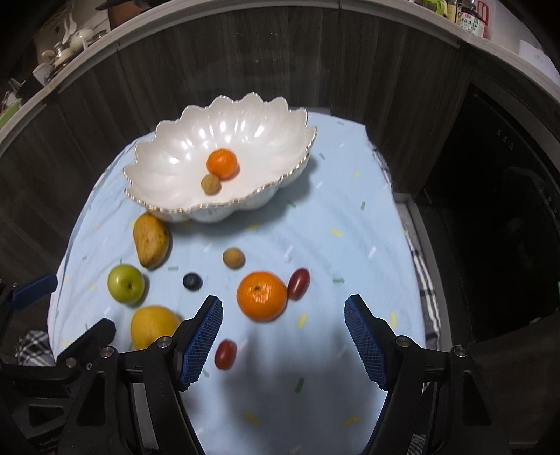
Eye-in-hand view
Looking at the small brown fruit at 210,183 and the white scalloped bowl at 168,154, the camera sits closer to the small brown fruit.
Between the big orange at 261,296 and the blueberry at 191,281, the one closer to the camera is the big orange.
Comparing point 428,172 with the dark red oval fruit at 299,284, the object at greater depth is point 428,172.
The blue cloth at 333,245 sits 23.7 centimetres from the camera.
